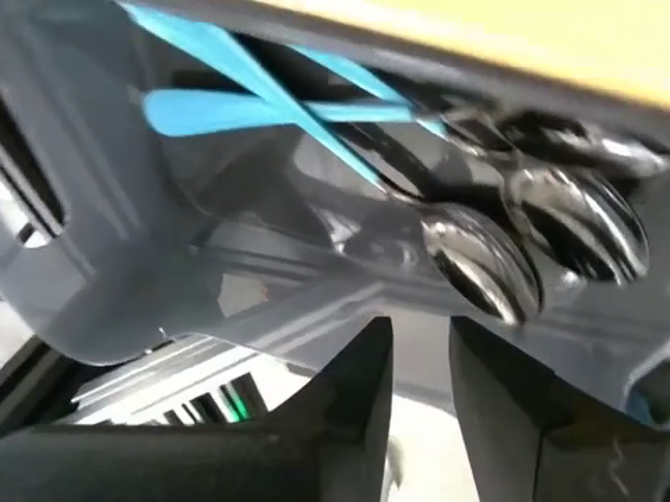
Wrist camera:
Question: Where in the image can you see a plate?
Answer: No plate visible.

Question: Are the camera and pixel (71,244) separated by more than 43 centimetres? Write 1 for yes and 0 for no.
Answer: 0

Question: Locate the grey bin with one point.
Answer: (92,265)

